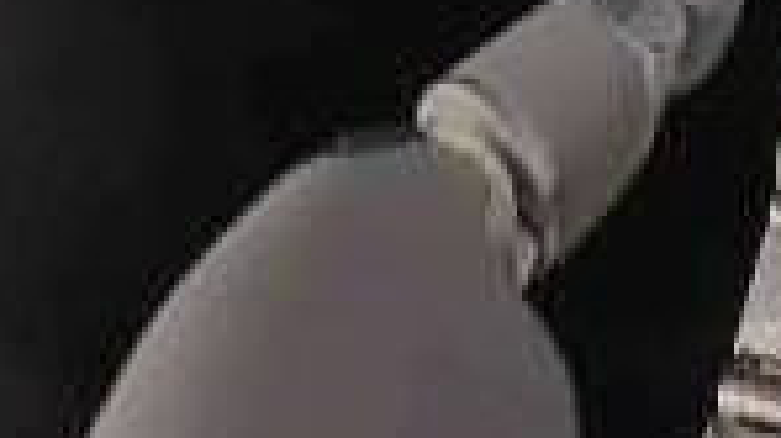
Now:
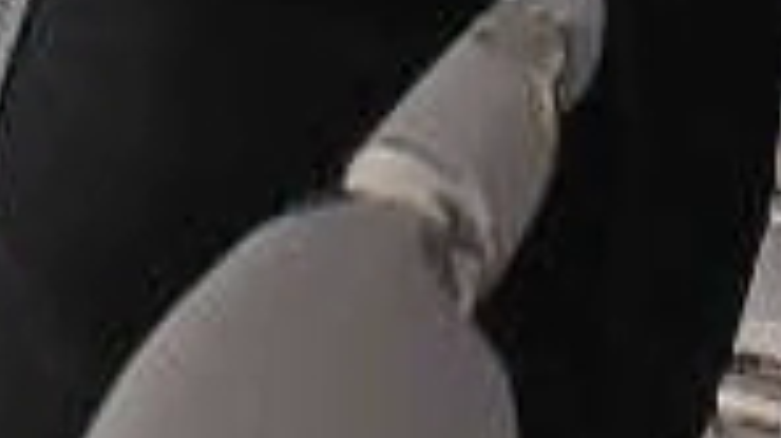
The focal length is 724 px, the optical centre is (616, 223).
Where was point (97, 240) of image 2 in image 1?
[41, 267]
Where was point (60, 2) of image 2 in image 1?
out of view
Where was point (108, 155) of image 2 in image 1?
[43, 181]
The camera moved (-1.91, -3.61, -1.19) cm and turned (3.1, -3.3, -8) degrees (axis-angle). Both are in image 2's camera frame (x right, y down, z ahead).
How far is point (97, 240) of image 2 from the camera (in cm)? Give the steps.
Match in image 1: (41, 267)
Lens distortion: too large to triangulate
Depth by eye ≈ 98.2 cm
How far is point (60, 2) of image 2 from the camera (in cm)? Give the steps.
Match in image 1: out of view, so can't triangulate
Depth by eye ≈ 121.8 cm
